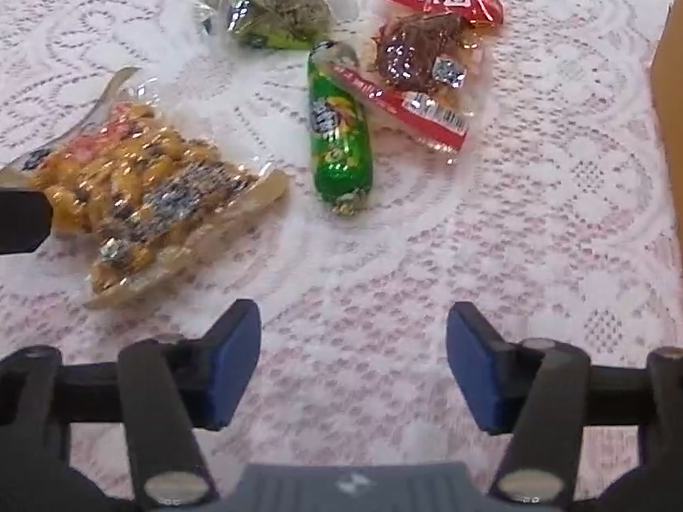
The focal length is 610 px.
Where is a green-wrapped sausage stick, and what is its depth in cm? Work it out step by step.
Location: (340, 131)
Opposite edges: (310, 130), (367, 127)
Size in the image = √((367 − 310)² + (130 − 127)²) = 57 px
True size ≈ 2.1 cm
Distance from the camera = focal length × true size ÷ size in the image = 610 × 2.1 ÷ 57 = 22.5 cm
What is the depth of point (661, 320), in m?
0.194
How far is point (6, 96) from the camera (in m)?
0.269
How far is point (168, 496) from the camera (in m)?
0.056
